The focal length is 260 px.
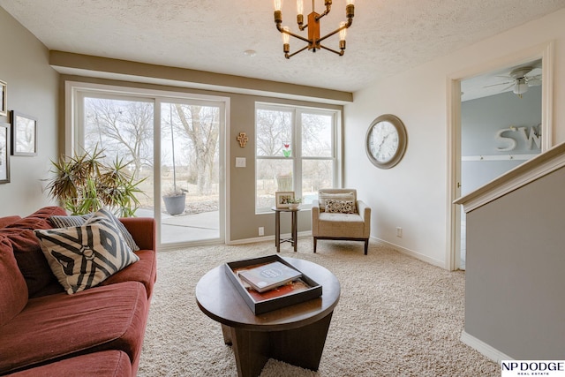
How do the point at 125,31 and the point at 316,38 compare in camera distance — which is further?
the point at 125,31

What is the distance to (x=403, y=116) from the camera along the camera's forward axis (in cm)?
353

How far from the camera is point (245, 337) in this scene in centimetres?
131

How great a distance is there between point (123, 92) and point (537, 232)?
4.13 m

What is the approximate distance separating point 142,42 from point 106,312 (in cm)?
260

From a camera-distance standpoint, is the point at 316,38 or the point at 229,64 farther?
the point at 229,64

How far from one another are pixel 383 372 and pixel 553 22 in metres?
3.00

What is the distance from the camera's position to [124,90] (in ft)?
10.9

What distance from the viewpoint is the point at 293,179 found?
14.6ft

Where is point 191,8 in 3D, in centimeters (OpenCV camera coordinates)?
(-73, -145, 212)

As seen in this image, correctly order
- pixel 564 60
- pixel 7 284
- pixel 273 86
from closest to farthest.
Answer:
pixel 7 284 < pixel 564 60 < pixel 273 86

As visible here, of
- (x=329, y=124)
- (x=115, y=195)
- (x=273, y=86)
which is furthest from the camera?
(x=329, y=124)

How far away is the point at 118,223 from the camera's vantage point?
2.08 metres

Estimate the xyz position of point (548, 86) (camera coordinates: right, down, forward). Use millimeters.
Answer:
(2209, -843, 2197)

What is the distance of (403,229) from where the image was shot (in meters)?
3.58

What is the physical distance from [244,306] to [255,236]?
2853mm

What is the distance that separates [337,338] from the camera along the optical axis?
175 cm

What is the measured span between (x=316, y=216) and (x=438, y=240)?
1.46 metres

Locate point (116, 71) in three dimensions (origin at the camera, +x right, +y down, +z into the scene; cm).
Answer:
(-192, -135, 307)

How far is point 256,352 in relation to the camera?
140cm

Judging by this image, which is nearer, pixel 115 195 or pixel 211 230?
pixel 115 195

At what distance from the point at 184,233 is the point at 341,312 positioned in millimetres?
2580

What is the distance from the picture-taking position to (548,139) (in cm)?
219
